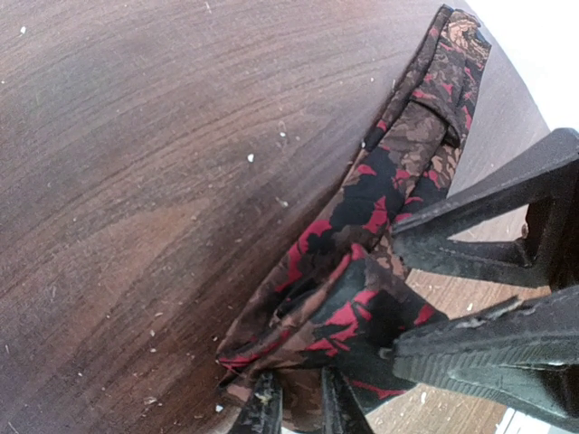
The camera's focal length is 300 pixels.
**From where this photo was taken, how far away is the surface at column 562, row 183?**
7.4 centimetres

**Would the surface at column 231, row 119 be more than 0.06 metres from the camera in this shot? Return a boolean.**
true

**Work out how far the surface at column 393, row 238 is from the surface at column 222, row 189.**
7.2 centimetres

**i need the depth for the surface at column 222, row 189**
12.6 centimetres

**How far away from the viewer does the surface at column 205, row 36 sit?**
13.6 centimetres

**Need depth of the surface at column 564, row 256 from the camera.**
9.1 centimetres

